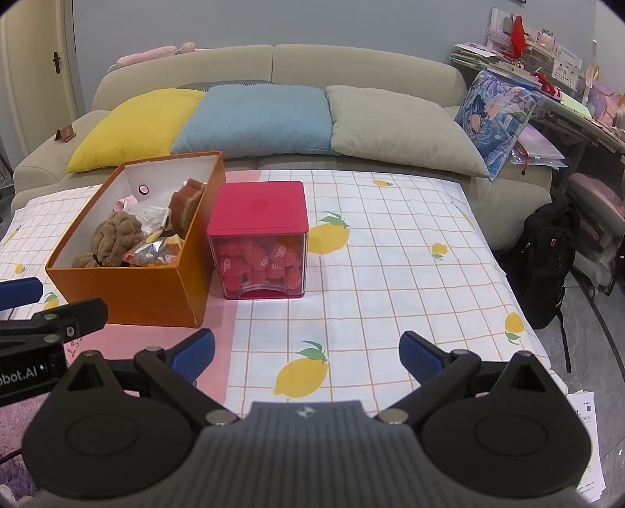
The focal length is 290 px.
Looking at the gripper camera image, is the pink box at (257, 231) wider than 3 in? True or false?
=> True
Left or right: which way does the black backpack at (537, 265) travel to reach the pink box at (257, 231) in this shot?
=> Left
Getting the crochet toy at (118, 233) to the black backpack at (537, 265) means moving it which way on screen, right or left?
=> Right
